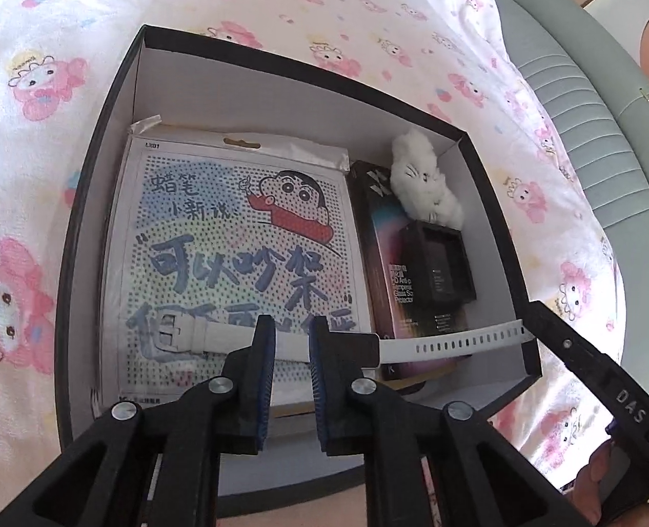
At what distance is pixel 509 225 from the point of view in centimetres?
36.2

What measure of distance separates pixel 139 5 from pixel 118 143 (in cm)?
24.8

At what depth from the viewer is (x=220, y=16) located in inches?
10.97

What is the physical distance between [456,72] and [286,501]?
0.656 metres

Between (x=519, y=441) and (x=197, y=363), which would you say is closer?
(x=197, y=363)

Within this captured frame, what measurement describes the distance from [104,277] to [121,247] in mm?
19

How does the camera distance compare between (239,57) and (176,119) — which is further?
(176,119)

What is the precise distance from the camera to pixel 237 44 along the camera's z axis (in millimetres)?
151

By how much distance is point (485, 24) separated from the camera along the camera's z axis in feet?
2.201

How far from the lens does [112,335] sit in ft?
0.422

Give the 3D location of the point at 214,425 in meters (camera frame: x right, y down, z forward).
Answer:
(-0.026, 0.040, 0.066)

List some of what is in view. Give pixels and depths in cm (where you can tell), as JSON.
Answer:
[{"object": "black box", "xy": [86, 239], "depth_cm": 9.8}, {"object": "pink patterned bed", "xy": [35, 39]}, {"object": "white watch", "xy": [235, 335], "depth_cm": 15.8}, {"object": "cartoon sheet", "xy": [235, 239], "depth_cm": 18.0}]

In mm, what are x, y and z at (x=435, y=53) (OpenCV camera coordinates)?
(239, -416, 505)

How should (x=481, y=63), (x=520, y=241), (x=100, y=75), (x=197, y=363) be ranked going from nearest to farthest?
(x=197, y=363) < (x=100, y=75) < (x=520, y=241) < (x=481, y=63)

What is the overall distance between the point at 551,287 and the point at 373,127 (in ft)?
1.003

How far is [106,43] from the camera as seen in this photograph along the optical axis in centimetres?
18.8

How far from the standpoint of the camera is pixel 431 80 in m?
0.466

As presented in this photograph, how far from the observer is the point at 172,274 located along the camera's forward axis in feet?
0.510
